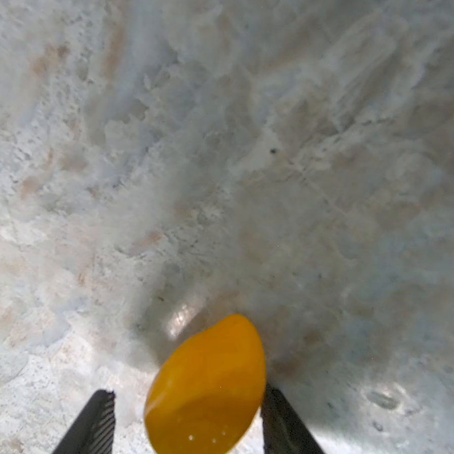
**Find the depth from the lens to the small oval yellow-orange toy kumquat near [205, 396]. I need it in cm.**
8.1cm

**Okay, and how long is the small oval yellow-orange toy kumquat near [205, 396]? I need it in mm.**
38mm

